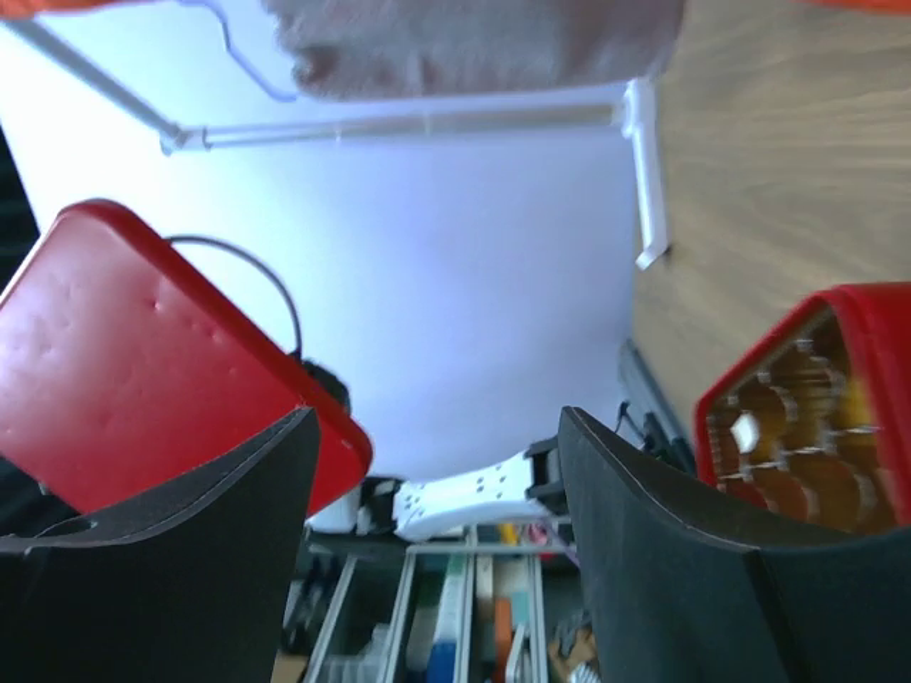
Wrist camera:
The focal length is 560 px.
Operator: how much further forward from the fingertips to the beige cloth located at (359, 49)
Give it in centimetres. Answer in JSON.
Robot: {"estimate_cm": 27.2}
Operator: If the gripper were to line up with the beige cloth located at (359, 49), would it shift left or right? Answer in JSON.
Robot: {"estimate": "left"}
